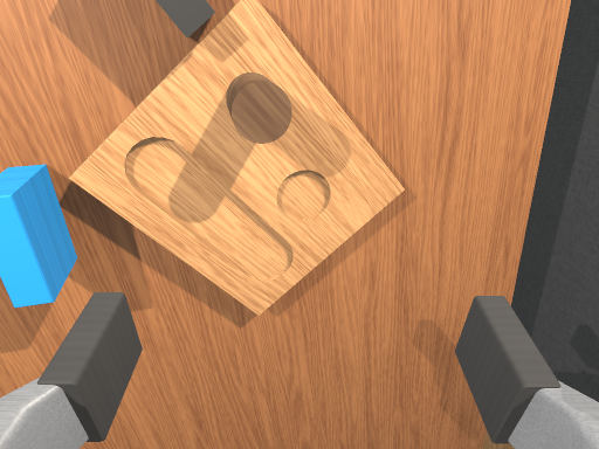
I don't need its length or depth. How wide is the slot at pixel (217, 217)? 4 centimeters.
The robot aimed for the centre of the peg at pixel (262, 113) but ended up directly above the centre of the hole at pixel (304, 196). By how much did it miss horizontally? 8 centimeters.
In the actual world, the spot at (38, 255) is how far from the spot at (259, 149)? 15 centimeters.
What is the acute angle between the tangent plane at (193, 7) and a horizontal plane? 0°.
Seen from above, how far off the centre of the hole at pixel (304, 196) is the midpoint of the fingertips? 6 centimeters.
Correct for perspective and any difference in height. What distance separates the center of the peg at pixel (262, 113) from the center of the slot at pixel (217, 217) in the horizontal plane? 9 centimeters.
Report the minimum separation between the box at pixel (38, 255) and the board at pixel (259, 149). 2 centimeters.
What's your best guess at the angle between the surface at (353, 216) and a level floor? 0°.
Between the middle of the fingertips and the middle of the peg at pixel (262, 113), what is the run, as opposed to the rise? 4 centimeters.
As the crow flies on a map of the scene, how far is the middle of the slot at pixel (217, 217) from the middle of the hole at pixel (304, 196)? 7 centimeters.
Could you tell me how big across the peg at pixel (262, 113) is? 3 centimeters.
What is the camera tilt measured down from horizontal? 60°.
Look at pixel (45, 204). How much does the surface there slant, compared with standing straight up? 0°.
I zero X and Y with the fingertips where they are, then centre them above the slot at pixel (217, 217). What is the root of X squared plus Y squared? 5 centimeters.
